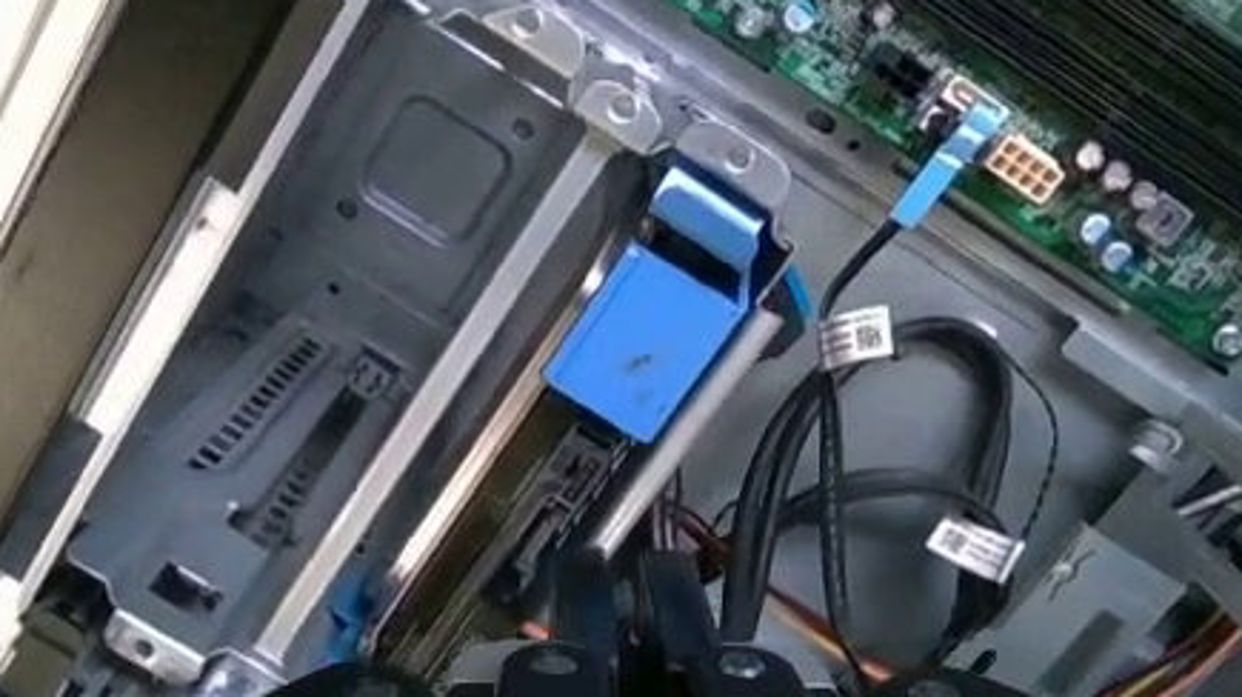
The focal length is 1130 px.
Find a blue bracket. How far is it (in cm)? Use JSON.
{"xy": [700, 261], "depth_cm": 17.4}
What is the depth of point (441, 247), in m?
0.34
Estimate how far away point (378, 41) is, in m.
0.32
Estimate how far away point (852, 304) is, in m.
0.33
